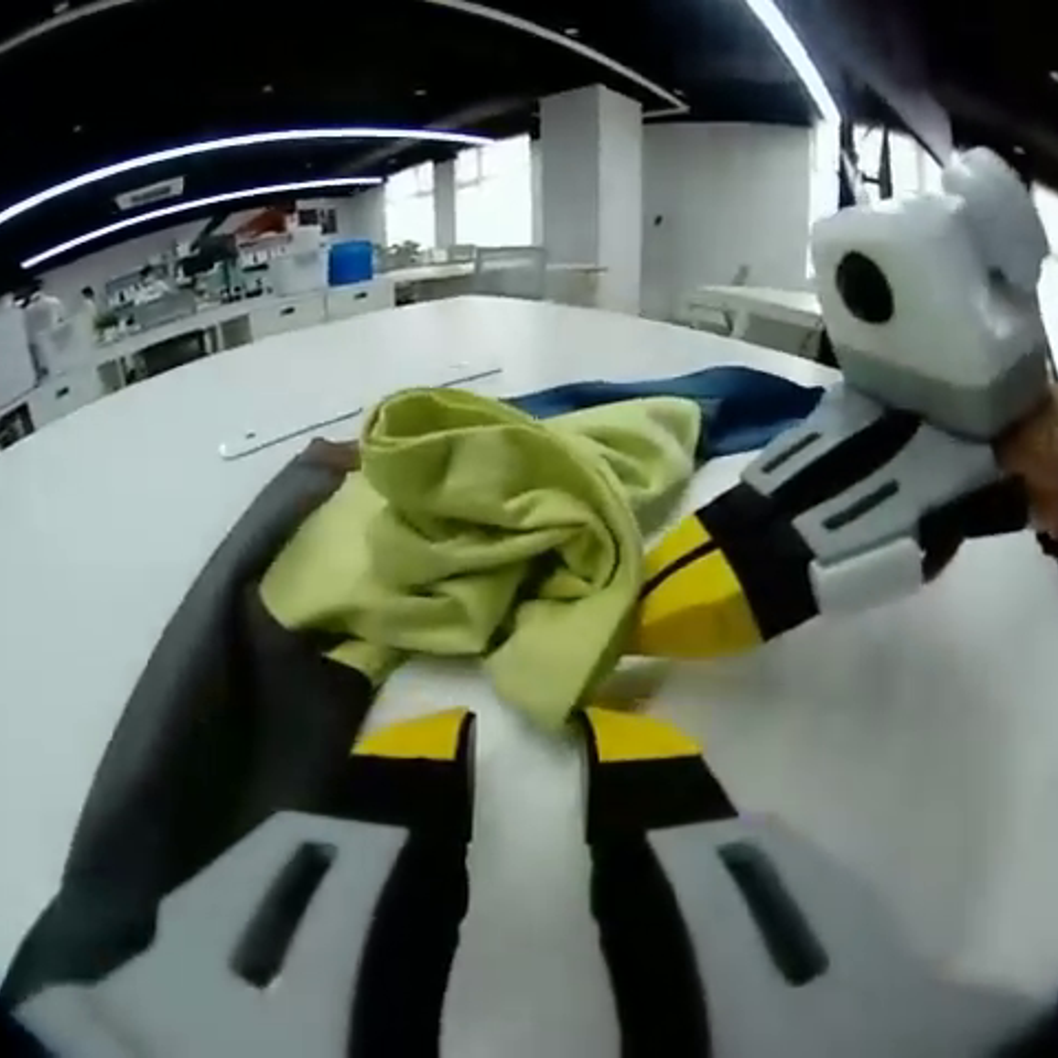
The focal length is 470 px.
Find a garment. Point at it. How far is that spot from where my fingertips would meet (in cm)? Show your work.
Where the fingertips would meet: at (512, 697), depth ~ 12.4 cm
Garment: at (483, 538), depth ~ 14.7 cm
Forward = object depth - fingertip depth = 14.7 - 12.4 = 2.3 cm
Right of the fingertips ~ -0.9 cm
Down from the fingertips ~ -4.4 cm
Total distance = sqrt(forward**2 + right**2 + down**2) = sqrt(2.3**2 + (-0.9)**2 + (-4.4)**2) = 5.0 cm
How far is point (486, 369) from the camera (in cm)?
47.9
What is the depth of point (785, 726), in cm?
12.8
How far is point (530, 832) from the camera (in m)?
0.11
